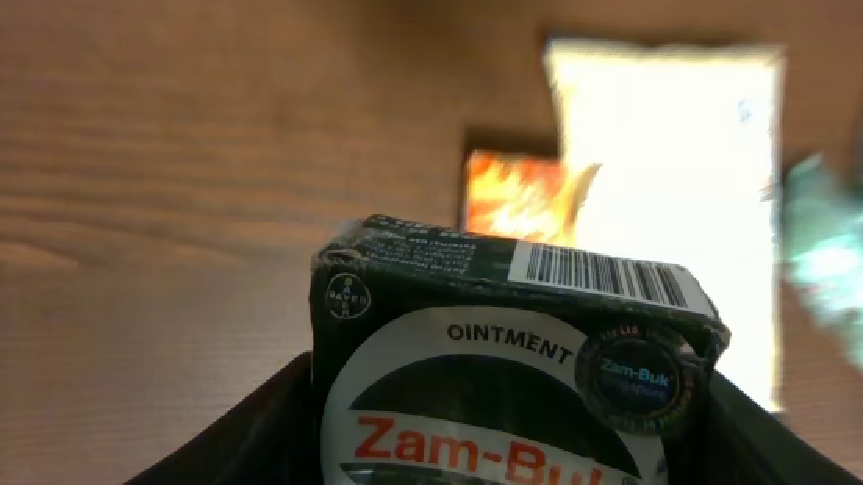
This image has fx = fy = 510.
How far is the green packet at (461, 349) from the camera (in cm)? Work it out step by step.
Real size ≈ 5.8 cm
Edge pixels: (313, 349), (721, 351)
Apparent size = √((721 − 313)² + (351 − 349)²) = 408 px
Distance = focal length × real size / apparent size = 510 × 5.8 / 408 = 7.2 cm
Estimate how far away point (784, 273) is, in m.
0.308
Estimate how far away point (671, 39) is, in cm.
28.8
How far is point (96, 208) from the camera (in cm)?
24.1
